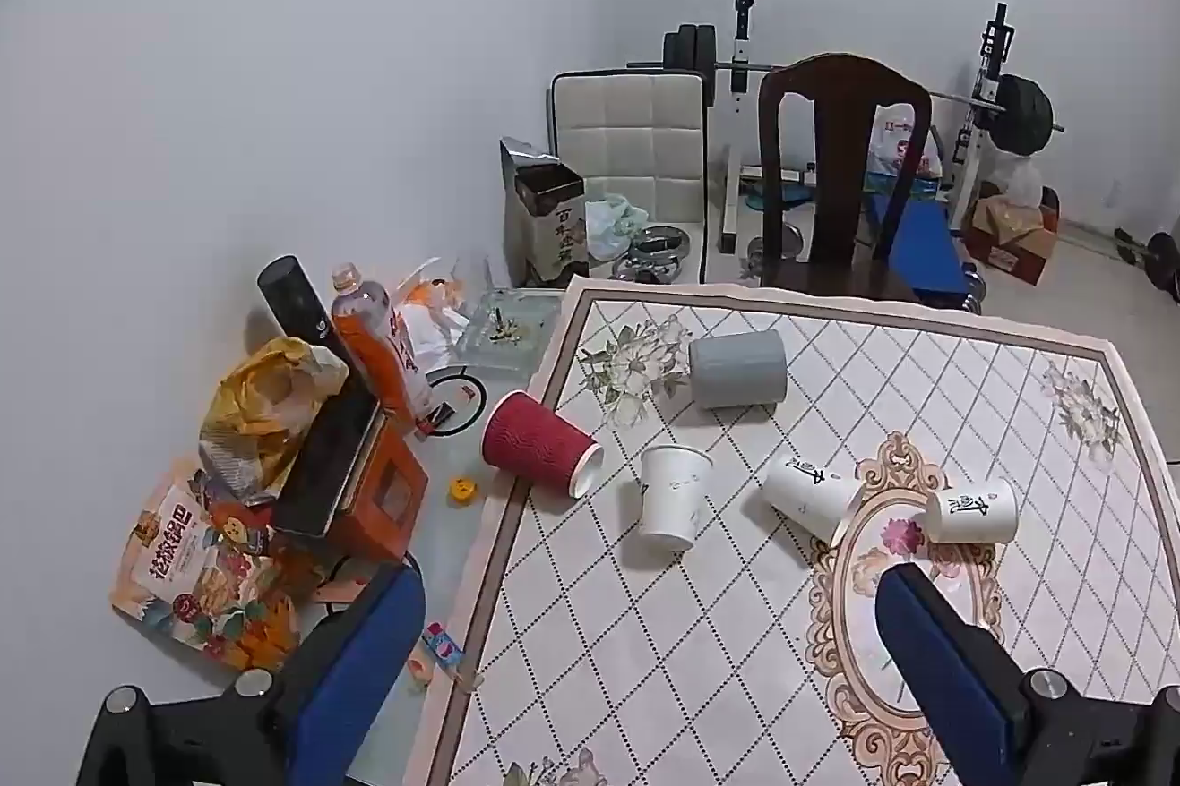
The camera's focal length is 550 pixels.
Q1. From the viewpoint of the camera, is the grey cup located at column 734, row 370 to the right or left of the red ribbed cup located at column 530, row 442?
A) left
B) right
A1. B)

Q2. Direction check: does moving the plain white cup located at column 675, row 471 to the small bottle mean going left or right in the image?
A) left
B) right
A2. A)

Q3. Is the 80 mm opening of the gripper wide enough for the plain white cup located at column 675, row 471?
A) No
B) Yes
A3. B)

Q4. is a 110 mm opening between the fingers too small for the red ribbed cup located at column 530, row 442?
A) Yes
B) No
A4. B)

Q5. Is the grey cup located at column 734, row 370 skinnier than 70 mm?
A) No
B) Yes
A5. A)

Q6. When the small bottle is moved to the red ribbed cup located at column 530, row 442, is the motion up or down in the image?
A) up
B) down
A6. B)

